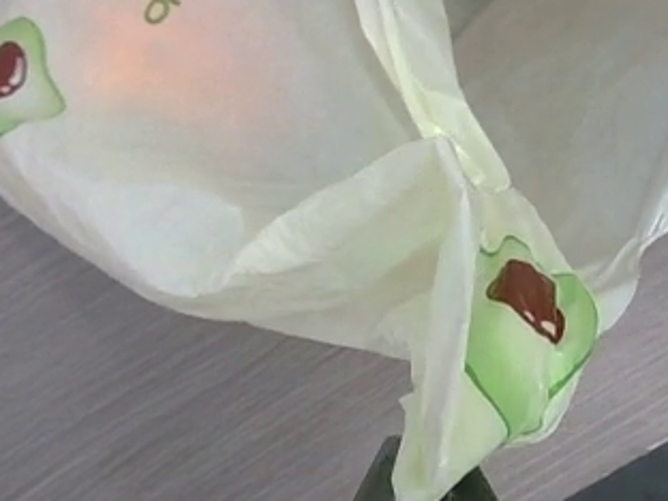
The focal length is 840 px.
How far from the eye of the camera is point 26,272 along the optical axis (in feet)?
1.465

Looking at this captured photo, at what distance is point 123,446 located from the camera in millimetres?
428

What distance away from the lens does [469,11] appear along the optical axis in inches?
15.77

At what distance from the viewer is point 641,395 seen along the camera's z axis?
373 millimetres

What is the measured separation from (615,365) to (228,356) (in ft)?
0.613

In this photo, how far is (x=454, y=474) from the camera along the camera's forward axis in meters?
0.116

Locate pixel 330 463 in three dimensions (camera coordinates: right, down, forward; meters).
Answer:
(-0.001, 0.103, 0.403)

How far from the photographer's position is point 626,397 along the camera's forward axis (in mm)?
374

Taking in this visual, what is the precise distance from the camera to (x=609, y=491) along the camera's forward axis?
1.259ft

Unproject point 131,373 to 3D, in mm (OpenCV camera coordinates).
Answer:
(-99, 62, 430)

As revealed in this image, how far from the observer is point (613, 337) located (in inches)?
14.88

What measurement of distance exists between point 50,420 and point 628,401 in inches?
11.28

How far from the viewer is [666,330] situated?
372mm

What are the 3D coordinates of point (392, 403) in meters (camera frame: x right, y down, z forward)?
(0.028, 0.074, 0.399)
